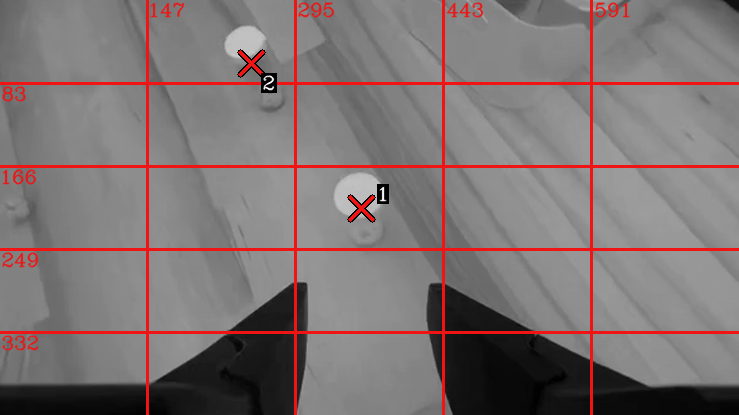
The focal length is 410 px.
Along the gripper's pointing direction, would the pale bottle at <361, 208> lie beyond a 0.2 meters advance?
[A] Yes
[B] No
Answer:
[B]
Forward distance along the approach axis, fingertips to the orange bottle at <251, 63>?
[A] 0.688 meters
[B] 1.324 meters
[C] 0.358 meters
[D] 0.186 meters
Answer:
[D]
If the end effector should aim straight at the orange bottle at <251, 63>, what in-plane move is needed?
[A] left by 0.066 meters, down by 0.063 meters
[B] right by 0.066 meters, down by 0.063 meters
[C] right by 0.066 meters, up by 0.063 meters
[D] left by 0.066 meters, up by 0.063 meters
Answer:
[D]
